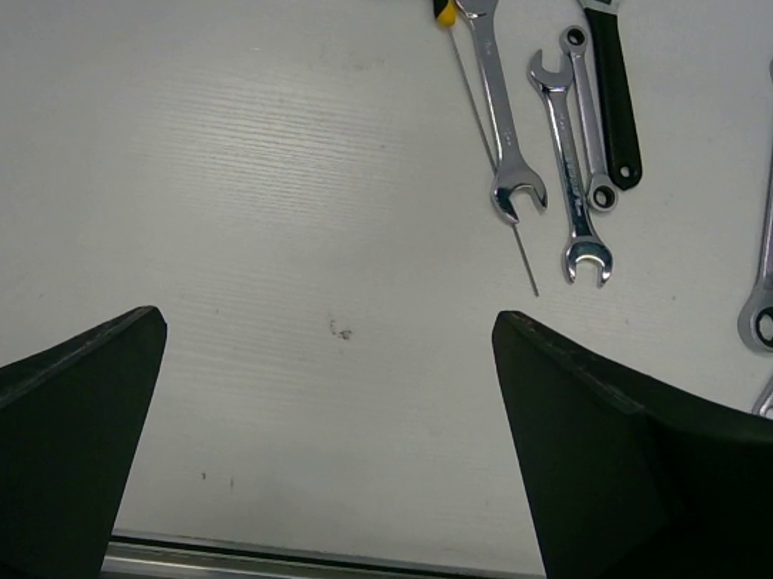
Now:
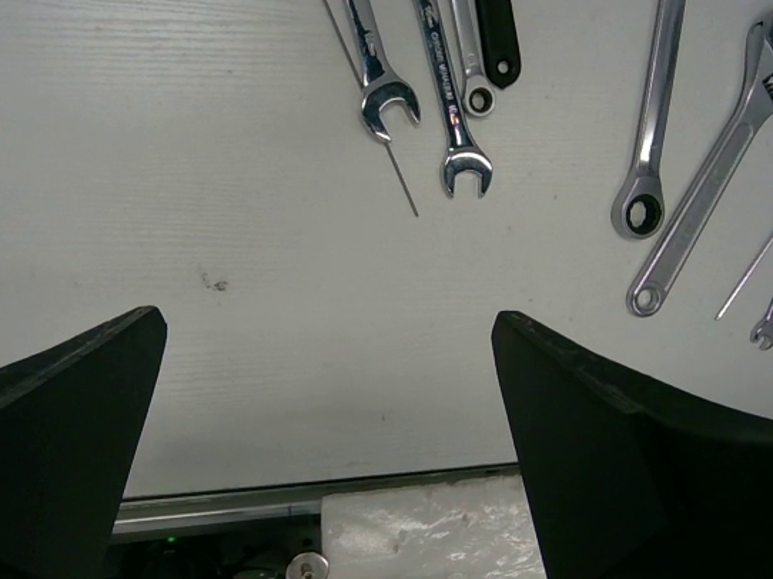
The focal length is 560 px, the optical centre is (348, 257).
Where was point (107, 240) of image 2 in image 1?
[252, 275]
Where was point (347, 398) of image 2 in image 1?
[451, 472]
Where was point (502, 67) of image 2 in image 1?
[624, 172]
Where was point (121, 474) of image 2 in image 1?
on the gripper
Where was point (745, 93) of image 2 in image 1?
out of view
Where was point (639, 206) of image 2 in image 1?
[767, 318]
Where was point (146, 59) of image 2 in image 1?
[315, 128]
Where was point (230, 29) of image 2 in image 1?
[388, 113]
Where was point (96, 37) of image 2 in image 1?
[278, 107]
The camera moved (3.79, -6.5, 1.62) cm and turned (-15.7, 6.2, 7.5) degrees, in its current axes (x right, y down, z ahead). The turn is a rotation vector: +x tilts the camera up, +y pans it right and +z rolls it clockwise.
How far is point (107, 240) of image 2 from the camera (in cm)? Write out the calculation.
Same point in image 1: (252, 275)
Lens distortion: small
Corrected for the turn = (252, 275) rotated by (15.7, -6.2, -7.5) degrees = (178, 135)
Disparity in y = 135 - 240 = -105 px
Pixels from centre = 135 - 257 = -122 px
Depth = (focal length * move down - pixels from centre * move ahead) / disparity = (560 * (-6.5) - (-122) * 1.62) / (-105) = (-3640 - (-197.64)) / (-105) = -3442.36 / (-105) = 32.8 cm
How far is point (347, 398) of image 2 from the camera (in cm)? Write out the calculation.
Same point in image 1: (451, 472)
Lens distortion: small
Corrected for the turn = (451, 472) rotated by (15.7, -6.2, -7.5) degrees = (400, 297)
Disparity in y = 297 - 398 = -101 px
Pixels from centre = 297 - 257 = 40 px
Depth = (focal length * move down - pixels from centre * move ahead) / disparity = (560 * (-6.5) - 40 * 1.62) / (-101) = (-3640 - 64.8) / (-101) = -3704.8 / (-101) = 36.7 cm
